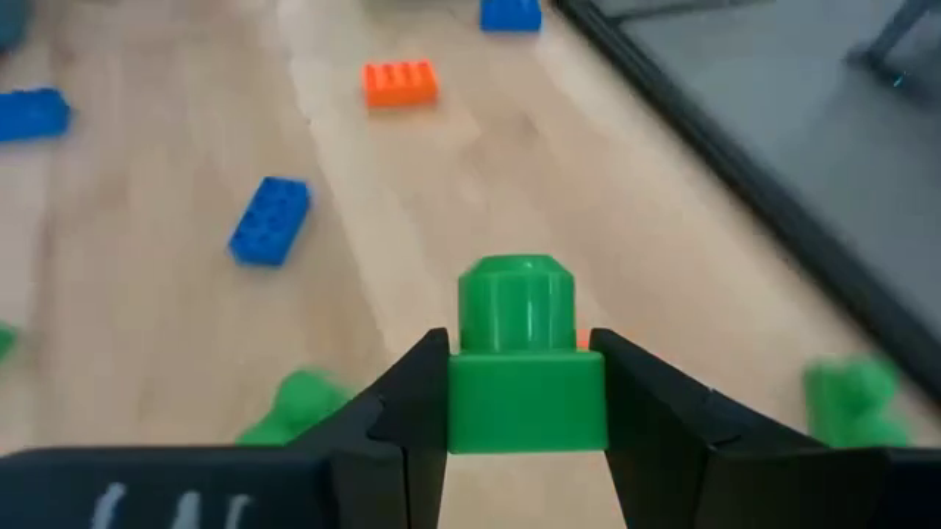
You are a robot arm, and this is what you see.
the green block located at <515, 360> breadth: 2.9 centimeters.
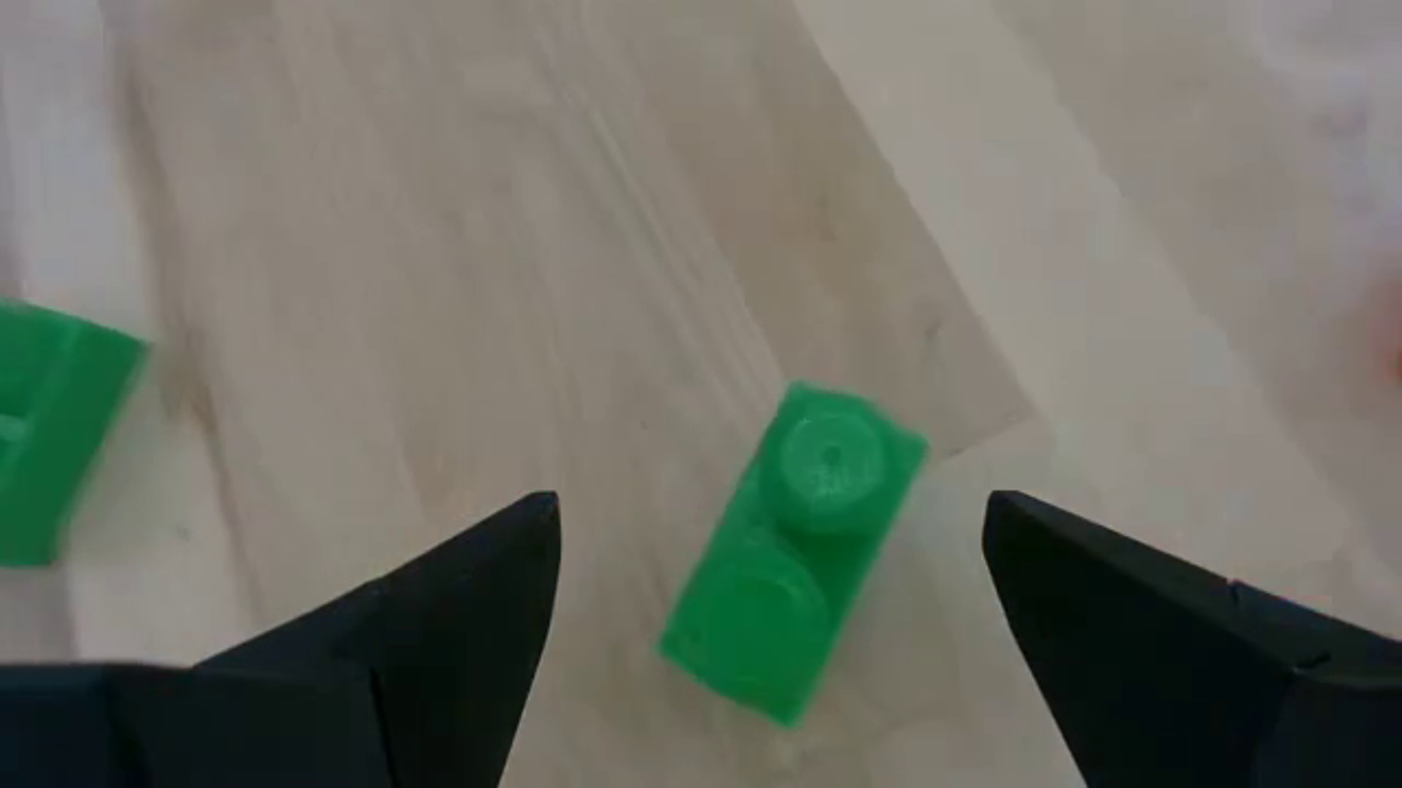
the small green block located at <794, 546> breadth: 2.9 centimeters.
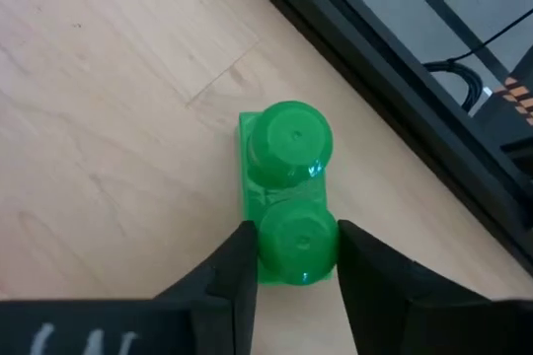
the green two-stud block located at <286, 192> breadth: 2.8 centimeters.
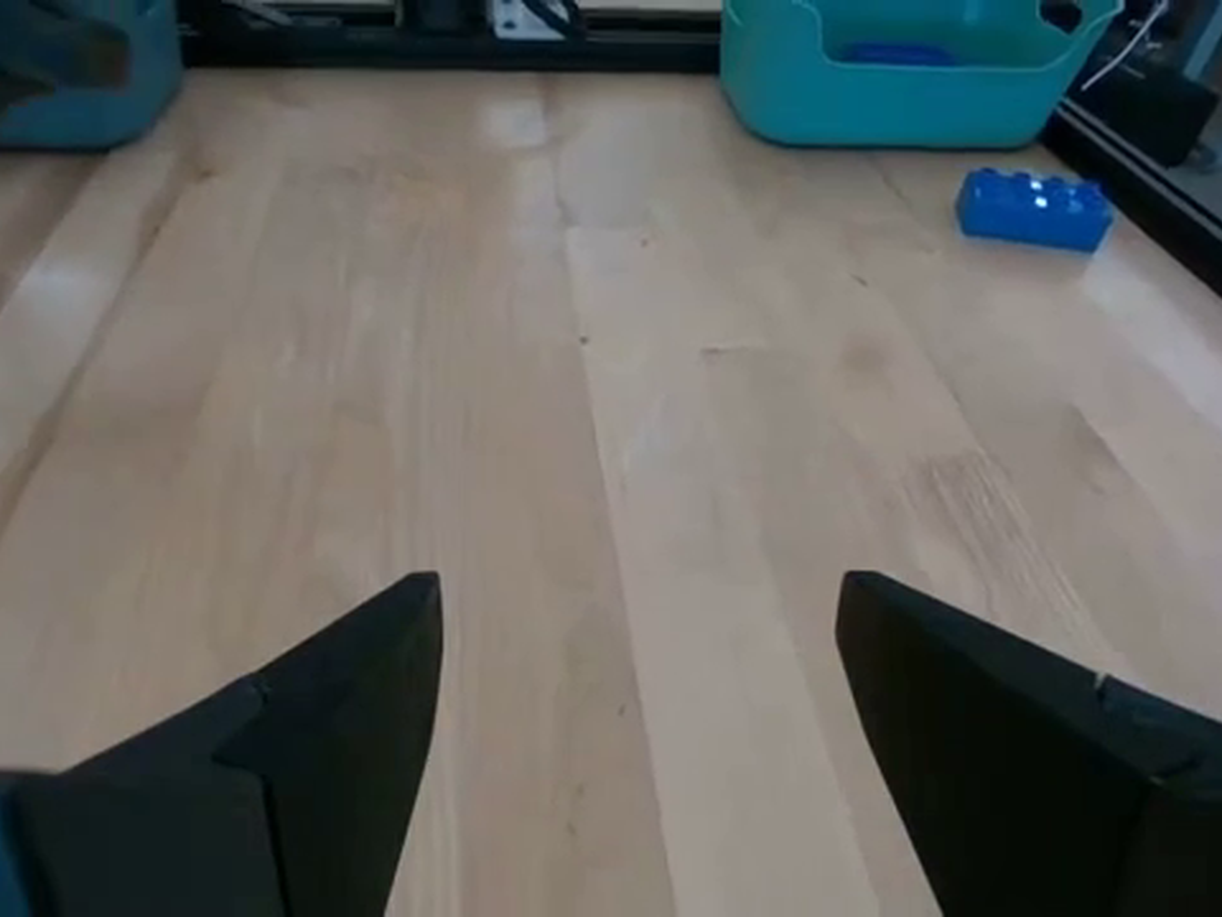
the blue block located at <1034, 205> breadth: 3.4 centimeters.
